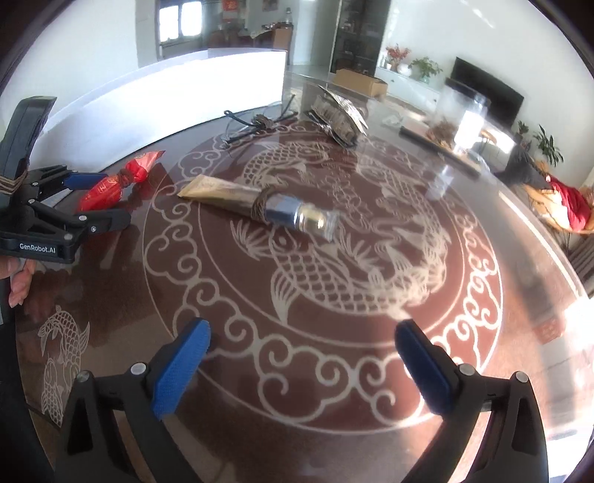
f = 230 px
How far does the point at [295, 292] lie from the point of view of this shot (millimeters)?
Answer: roughly 138 millimeters
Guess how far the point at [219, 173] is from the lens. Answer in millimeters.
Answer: roughly 199 millimeters
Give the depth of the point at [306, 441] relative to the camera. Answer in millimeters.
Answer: roughly 89 millimeters
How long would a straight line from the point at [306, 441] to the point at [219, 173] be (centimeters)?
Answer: roughly 22.0 centimeters
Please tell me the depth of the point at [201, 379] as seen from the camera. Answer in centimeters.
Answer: roughly 10.2 centimeters
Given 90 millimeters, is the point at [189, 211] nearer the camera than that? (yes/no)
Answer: no
